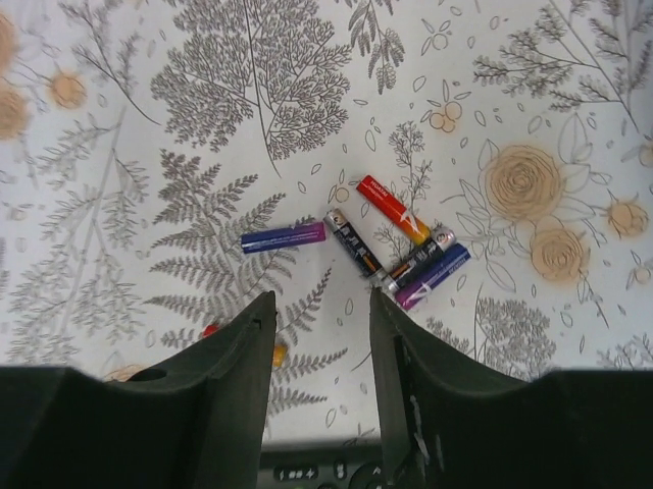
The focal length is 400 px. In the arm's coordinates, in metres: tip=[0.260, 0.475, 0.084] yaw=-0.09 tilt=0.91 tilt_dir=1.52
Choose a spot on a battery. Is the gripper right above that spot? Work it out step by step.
Battery: at (337, 221)
Spot straight below the gripper: (330, 289)
Error right in the image: about 0.004 m
Error up in the image: about 0.035 m
Image right, in the arm's axes = (cos(yaw), sin(yaw)) = (cos(-0.09), sin(-0.09)) = (0.996, -0.090)
Image up, in the arm's axes = (-sin(yaw), cos(yaw)) = (0.090, 0.996)
Move = error right * image right + error up * image up = 0.004 * (0.996, -0.090) + 0.035 * (0.090, 0.996) = (0.007, 0.035) m
Goal = tip + move = (0.260, 0.475) + (0.007, 0.035) = (0.267, 0.510) m
Distance to move = sqrt(0.007^2 + 0.035^2) = 0.036 m
Lined up (within 0.02 m)? 0.036 >= 0.02, so no
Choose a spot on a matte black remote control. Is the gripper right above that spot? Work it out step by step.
Matte black remote control: at (334, 468)
Spot straight below the gripper: (330, 289)
Error right in the image: about 0.003 m
Error up in the image: about -0.087 m
Image right, in the arm's axes = (cos(yaw), sin(yaw)) = (cos(-0.09), sin(-0.09)) = (0.996, -0.090)
Image up, in the arm's axes = (-sin(yaw), cos(yaw)) = (0.090, 0.996)
Move = error right * image right + error up * image up = 0.003 * (0.996, -0.090) + (-0.087) * (0.090, 0.996) = (-0.005, -0.087) m
Goal = tip + move = (0.260, 0.475) + (-0.005, -0.087) = (0.255, 0.388) m
Distance to move = sqrt((-0.005)^2 + (-0.087)^2) = 0.087 m
Lined up (within 0.02 m)? 0.087 >= 0.02, so no
